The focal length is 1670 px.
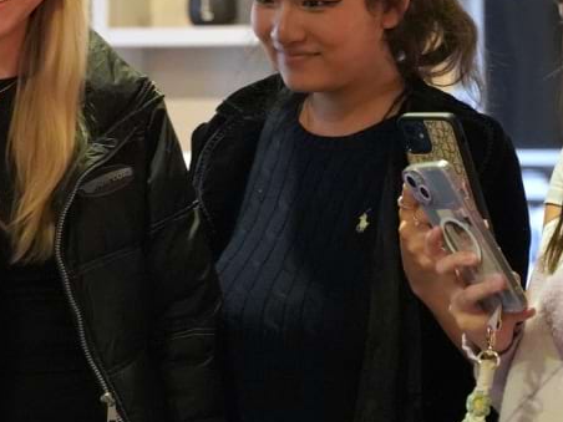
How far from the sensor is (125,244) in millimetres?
1843

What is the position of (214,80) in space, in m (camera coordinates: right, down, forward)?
(-0.18, -0.35, 4.50)

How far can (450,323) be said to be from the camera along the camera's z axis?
1854mm

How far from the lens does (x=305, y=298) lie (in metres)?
2.05

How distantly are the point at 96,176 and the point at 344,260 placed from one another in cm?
38

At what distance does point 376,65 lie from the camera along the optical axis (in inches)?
85.6

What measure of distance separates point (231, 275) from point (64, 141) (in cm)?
36

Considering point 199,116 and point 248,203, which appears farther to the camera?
point 199,116

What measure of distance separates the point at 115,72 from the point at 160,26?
2599mm

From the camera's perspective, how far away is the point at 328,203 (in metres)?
2.11

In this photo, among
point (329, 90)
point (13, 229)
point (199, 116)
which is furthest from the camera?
point (199, 116)

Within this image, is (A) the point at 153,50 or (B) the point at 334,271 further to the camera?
(A) the point at 153,50

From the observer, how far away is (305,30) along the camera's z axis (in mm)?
2136

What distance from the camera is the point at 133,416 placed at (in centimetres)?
181

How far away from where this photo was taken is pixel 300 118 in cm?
223

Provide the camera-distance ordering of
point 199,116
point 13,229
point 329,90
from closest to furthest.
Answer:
point 13,229 → point 329,90 → point 199,116

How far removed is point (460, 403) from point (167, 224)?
452mm

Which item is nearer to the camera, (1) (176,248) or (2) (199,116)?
(1) (176,248)

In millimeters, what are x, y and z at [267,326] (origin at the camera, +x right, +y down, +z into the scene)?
(-18, 141, 2037)

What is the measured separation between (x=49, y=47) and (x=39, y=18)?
50 mm

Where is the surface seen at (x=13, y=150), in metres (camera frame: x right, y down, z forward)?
(-0.30, -0.07, 1.85)

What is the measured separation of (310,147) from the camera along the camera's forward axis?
2.17 meters

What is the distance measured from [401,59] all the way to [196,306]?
503 mm
